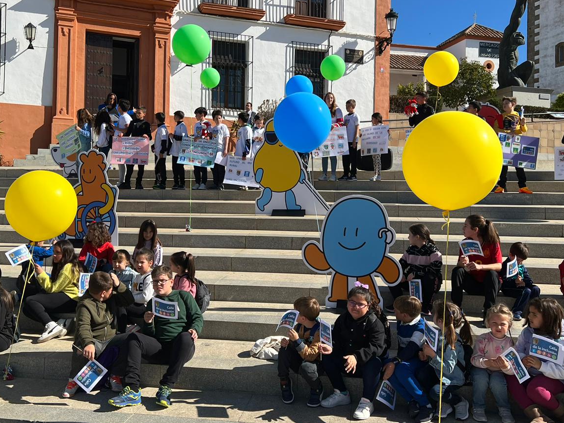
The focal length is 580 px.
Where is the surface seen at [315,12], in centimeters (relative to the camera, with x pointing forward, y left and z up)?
(1839, -109, 643)

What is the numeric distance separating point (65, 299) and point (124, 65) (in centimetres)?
1359

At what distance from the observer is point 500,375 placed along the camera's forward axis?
433cm

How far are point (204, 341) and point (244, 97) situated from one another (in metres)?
13.0

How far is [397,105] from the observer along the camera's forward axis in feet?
84.5

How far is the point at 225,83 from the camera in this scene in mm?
17519

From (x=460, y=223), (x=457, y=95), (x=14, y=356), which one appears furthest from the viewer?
(x=457, y=95)

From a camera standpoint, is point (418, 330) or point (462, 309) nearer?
point (418, 330)

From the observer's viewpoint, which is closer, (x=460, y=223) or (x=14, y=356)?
(x=14, y=356)

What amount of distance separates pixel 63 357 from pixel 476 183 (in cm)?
373

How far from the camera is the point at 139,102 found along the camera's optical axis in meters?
16.5

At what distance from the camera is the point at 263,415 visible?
435cm

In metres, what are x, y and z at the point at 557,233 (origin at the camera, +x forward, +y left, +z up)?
(7.81, -3.67, -0.29)

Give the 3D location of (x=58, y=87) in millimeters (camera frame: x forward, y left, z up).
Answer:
(15284, 6063, 3370)

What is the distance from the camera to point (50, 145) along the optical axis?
15237mm

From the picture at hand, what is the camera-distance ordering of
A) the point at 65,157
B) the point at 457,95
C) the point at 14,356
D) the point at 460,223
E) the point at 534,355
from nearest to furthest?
the point at 534,355 → the point at 14,356 → the point at 460,223 → the point at 65,157 → the point at 457,95

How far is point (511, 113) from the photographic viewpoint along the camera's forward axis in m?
9.78

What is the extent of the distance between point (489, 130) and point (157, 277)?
281 centimetres

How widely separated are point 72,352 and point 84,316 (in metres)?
0.31

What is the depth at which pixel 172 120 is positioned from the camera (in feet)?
54.4

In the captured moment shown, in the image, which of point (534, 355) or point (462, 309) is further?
point (462, 309)

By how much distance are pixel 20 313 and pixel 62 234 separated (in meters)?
1.74

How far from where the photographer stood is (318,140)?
260 inches
